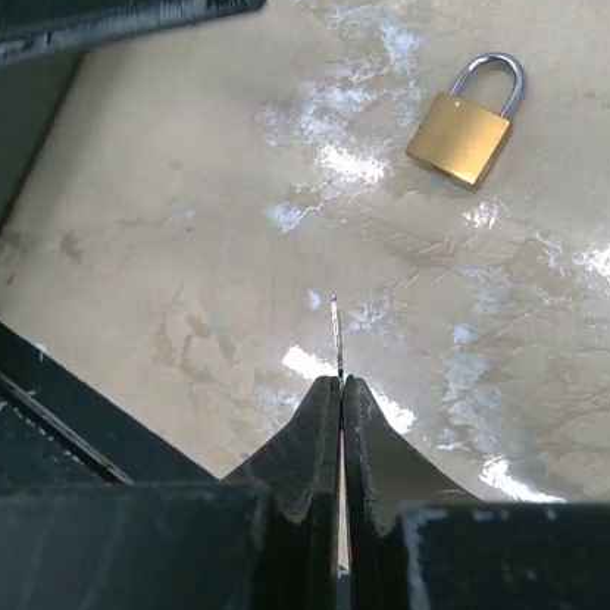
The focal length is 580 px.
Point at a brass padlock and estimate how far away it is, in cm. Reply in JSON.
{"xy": [459, 138], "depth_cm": 24.9}
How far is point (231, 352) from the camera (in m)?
0.31
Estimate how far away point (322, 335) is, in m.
0.28
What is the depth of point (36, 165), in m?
0.39
